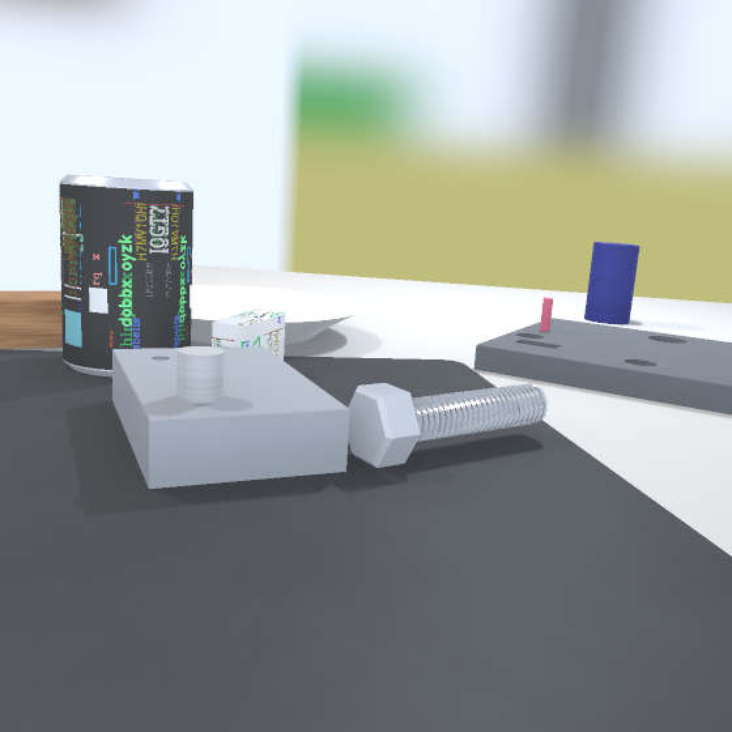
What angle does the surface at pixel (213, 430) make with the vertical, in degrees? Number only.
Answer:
0
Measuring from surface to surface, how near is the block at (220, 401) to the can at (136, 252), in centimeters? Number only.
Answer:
4.3
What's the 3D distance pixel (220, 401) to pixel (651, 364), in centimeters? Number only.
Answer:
31.0
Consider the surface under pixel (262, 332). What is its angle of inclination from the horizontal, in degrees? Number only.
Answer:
90
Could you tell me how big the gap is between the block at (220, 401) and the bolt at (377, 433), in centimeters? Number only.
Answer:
0.8
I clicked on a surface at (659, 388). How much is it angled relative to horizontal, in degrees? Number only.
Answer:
90
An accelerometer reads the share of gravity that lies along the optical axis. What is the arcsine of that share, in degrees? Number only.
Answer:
13
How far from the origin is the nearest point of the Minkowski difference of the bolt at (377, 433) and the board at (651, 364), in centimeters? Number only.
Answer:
11.7
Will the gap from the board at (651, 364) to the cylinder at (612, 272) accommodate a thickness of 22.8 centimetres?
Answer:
no
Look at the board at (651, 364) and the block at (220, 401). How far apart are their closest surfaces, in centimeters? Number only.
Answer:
16.4
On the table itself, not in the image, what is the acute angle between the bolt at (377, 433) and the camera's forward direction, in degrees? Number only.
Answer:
55
